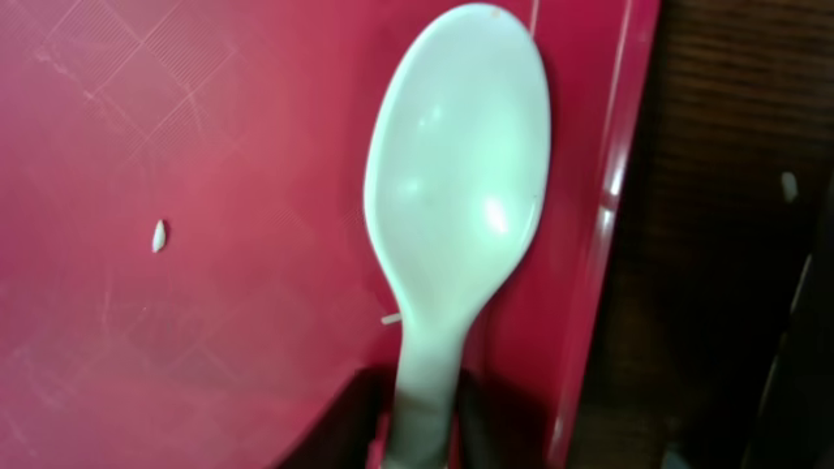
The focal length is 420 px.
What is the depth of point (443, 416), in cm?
8.5
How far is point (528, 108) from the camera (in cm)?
7.6
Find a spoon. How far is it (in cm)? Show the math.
Pixel: (456, 173)
Edge pixels: (366, 224), (524, 251)
Apparent size = √((524 − 366)² + (251 − 224)²) = 160 px
Physical size ≈ 3.1 cm
Distance = focal length × physical size / apparent size = 420 × 3.1 / 160 = 8.1 cm
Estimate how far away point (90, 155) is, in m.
0.086
